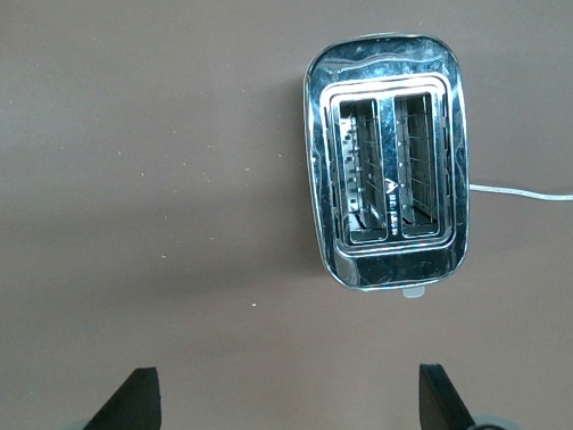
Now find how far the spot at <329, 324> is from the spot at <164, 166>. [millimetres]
~324 millimetres
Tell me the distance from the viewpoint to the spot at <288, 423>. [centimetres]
~67.8 centimetres
